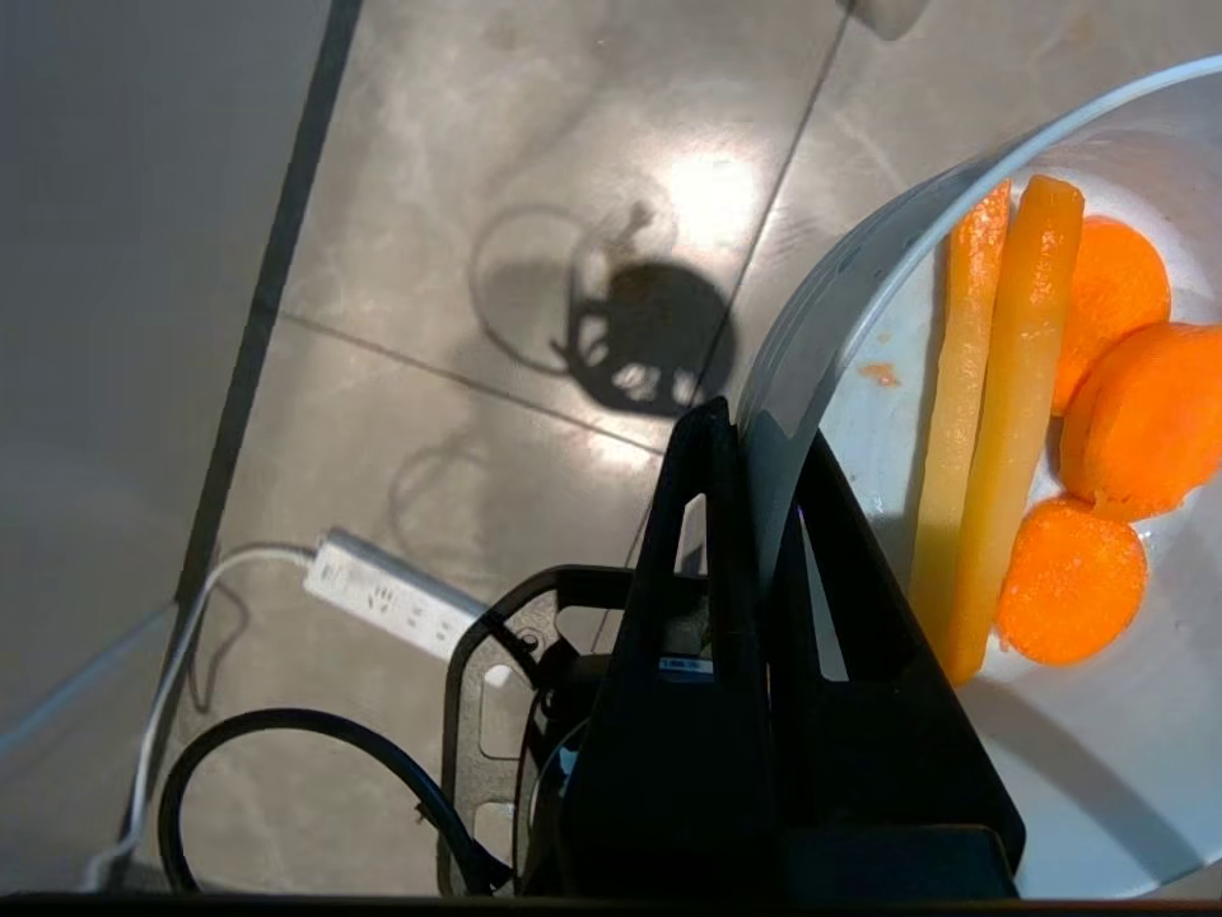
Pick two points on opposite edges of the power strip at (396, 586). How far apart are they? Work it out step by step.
Real span ~ 6.3 cm
Edge pixels: (377, 625), (408, 564)
Span in pixels = sqrt((408 - 377)**2 + (625 - 564)**2) = 68 px
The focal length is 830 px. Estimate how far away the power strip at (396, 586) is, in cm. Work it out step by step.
Distance = focal length * real span / span in pixels = 830 * 6.3 / 68 = 76.9 cm
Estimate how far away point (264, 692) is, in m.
0.823
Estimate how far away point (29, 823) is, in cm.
57.1
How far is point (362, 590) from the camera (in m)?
0.761
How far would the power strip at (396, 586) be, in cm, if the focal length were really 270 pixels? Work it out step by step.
Distance = focal length * real span / span in pixels = 270 * 6.3 / 68 = 25.0 cm
